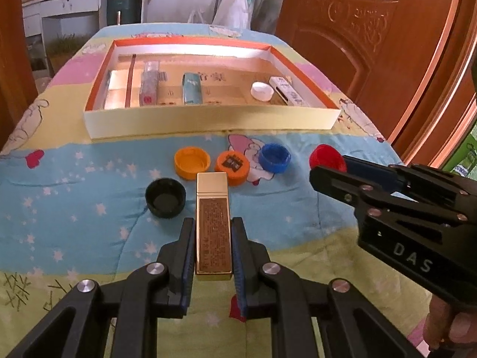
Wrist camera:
Question: Suppose a fan blew on the black cap near x=165, y=196 from the side that faces the centre of the picture. Which way would it get pushed, left or right?
Answer: Left

Question: After swapping the positions of the blue cap near x=275, y=157 and the black cap near x=165, y=196 in an editor, which side of the black cap near x=165, y=196 is the blue cap near x=275, y=157 on, right or left?
Answer: Left

